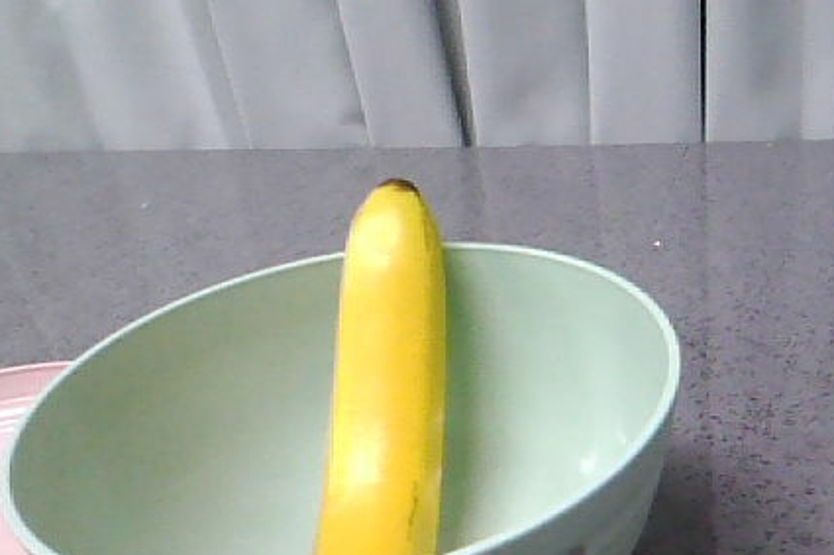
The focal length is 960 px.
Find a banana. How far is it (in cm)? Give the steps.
Location: (383, 471)
Endpoints: (333, 378), (445, 389)
Size in the image = sqrt((445 - 333)**2 + (389 - 378)**2) = 113 px
True size ~ 3.8 cm
Depth = focal length * true size / size in the image = 960 * 3.8 / 113 = 32.3 cm
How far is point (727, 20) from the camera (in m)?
0.715
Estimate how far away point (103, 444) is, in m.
0.323
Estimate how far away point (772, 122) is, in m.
0.749
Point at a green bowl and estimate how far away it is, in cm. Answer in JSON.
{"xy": [161, 473], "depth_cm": 34.1}
